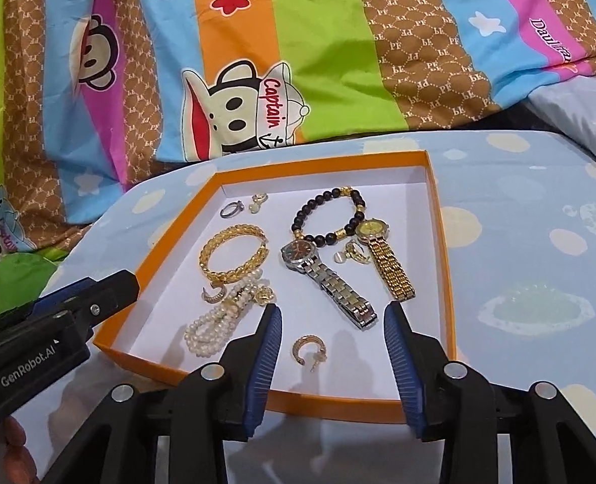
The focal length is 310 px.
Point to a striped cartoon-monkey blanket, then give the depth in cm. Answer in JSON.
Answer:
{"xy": [331, 24], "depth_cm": 39.6}

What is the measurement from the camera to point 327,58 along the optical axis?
1.356ft

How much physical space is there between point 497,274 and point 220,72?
47.3cm

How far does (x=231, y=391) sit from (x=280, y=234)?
7.11 inches

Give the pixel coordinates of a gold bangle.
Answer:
(230,255)

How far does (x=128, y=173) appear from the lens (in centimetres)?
54.4

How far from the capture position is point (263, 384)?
0.085 meters

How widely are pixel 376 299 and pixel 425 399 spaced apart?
11.0 cm

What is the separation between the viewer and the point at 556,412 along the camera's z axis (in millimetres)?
47

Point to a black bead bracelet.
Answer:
[331,215]

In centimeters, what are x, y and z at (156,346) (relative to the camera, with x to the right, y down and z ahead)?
(-9.9, 7.1, 19.0)

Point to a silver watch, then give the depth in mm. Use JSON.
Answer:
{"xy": [326, 275], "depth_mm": 192}

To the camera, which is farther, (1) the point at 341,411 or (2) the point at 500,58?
(2) the point at 500,58

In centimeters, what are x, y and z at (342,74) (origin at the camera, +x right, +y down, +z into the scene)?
(6.3, -25.8, 42.7)

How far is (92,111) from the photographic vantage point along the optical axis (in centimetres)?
51.5

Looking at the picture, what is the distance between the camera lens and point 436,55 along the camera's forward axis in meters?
0.376

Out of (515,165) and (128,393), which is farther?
(515,165)

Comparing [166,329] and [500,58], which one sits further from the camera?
[500,58]

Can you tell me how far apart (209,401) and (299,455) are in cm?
8.0

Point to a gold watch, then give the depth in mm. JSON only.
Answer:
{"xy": [386, 255], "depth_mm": 194}

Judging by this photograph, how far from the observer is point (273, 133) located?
452 millimetres

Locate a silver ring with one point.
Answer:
(231, 210)

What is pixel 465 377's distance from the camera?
68 millimetres
